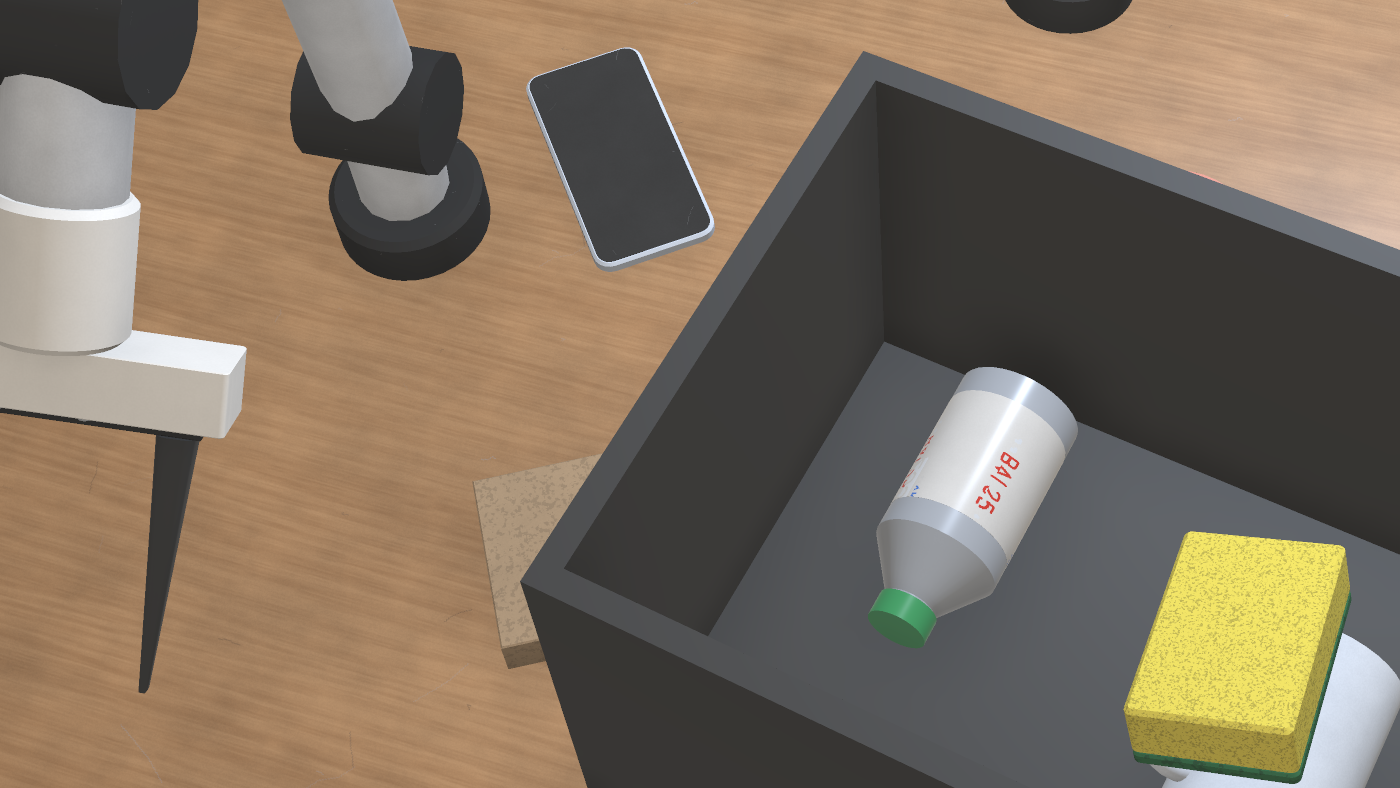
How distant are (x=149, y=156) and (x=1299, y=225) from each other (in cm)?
67.3

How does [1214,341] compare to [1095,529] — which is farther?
[1095,529]

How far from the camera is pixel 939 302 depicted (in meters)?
1.187

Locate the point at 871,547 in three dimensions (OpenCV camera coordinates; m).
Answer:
(0.086, 0.077, 1.184)

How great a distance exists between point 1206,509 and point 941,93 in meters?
0.270

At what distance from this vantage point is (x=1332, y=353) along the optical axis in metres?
1.052

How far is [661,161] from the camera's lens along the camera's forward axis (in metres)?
1.314

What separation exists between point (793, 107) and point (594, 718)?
437mm

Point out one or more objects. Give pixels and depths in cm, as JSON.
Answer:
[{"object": "bottle", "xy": [968, 500], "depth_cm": 112.2}]

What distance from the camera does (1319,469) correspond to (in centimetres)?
113.3

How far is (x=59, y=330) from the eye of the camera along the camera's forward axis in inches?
35.18

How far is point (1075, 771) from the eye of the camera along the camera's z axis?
1.113 meters

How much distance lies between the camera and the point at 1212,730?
0.973 metres

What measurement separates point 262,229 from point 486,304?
0.141 m

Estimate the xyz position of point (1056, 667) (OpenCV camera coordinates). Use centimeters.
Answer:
(17.2, 13.2, 114.1)

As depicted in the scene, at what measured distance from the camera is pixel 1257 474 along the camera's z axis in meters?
1.165

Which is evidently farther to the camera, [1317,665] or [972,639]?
[972,639]
